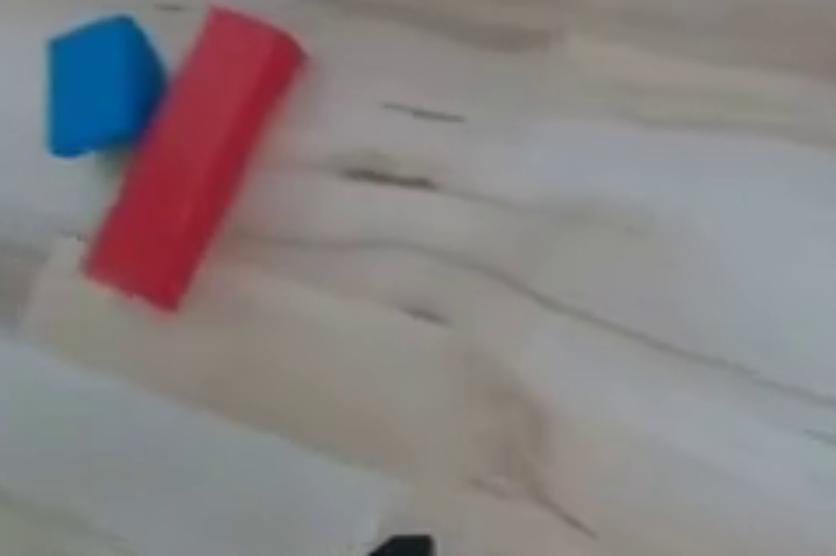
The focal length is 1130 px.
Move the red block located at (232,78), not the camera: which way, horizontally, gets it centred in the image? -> Right.
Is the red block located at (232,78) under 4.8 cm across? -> Yes.
